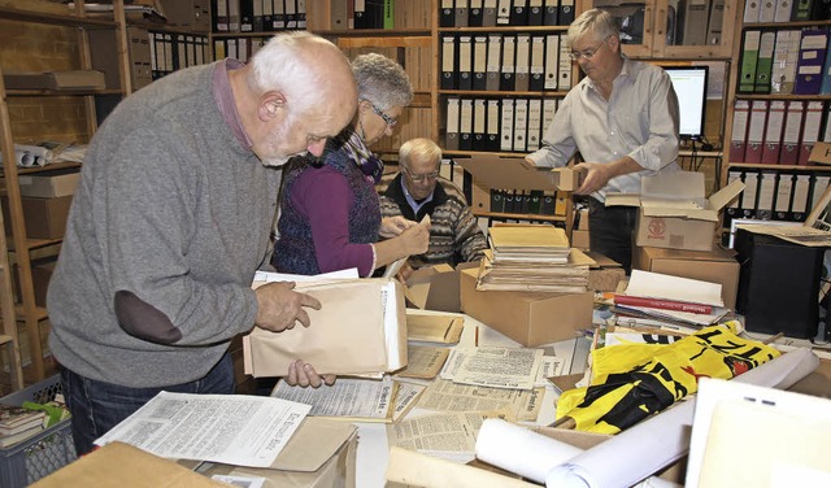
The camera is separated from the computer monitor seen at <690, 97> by 13.2 ft.
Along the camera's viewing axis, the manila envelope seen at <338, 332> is 6.4 ft out.
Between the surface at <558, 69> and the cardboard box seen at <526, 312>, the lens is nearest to the cardboard box seen at <526, 312>.
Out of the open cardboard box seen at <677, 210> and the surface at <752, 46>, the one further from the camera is the surface at <752, 46>.
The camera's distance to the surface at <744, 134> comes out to 13.2 ft.
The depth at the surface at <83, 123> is 13.4 ft.
